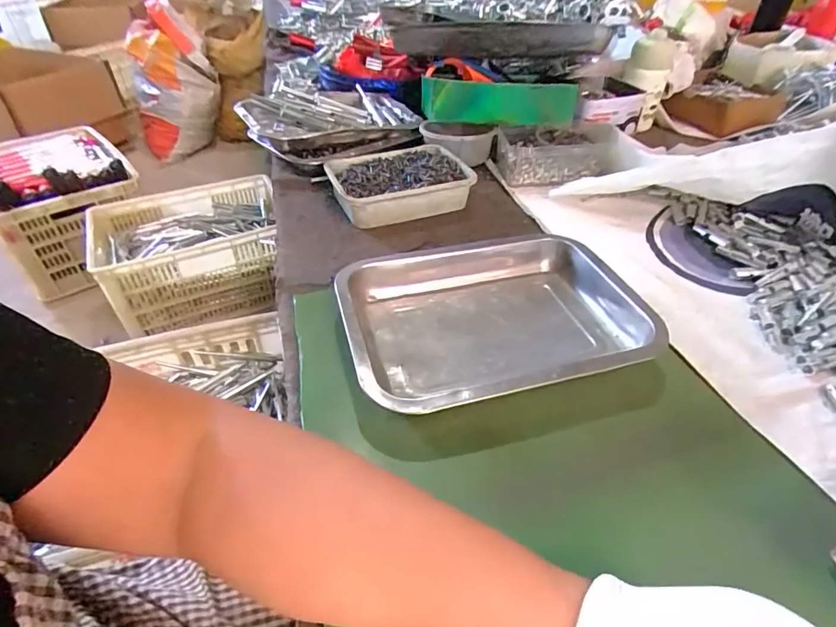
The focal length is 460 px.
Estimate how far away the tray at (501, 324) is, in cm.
41.5
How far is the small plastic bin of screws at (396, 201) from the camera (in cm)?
61.1
